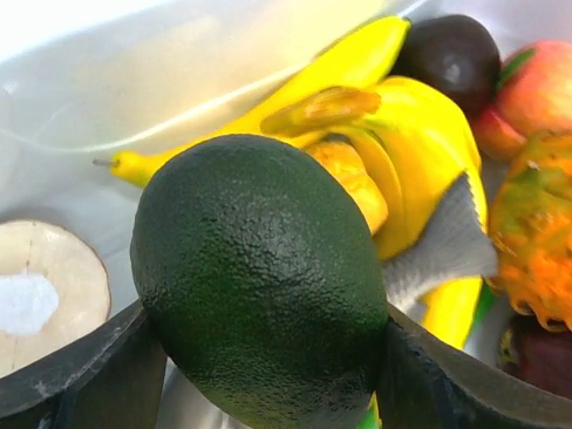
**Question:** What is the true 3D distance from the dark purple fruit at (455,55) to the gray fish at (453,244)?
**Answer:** Straight line: 104 mm.

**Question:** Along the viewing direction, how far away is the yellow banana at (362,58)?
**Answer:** It's roughly 255 mm from the lens.

